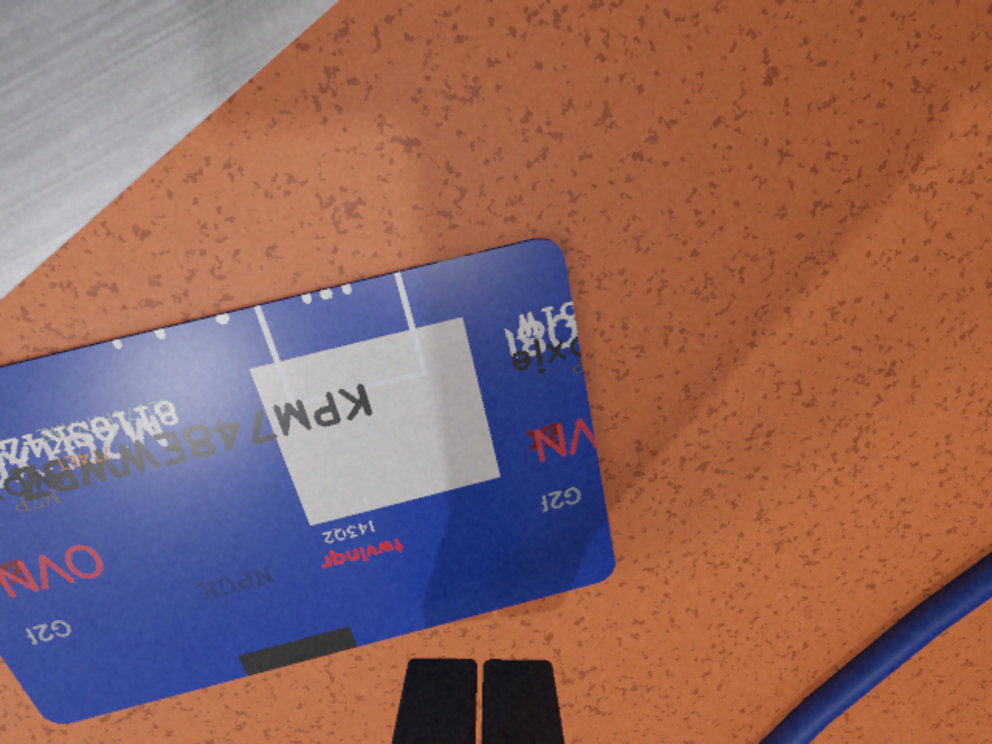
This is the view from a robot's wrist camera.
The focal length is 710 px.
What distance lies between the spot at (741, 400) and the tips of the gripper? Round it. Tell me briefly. The fingertips are 2 inches from the spot at (741, 400).
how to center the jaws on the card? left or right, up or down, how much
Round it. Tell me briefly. 1 inch left and 1 inch up to line up with the card.
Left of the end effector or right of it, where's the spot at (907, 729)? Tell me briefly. That's right.
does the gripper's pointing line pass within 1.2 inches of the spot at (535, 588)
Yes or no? yes
